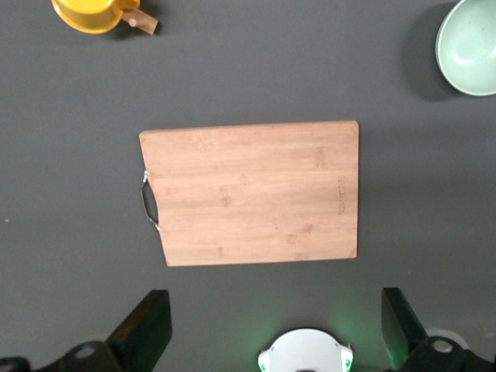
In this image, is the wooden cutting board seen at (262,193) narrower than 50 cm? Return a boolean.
True

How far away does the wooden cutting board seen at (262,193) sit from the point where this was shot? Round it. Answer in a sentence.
The wooden cutting board seen at (262,193) has a depth from the camera of 58 cm.

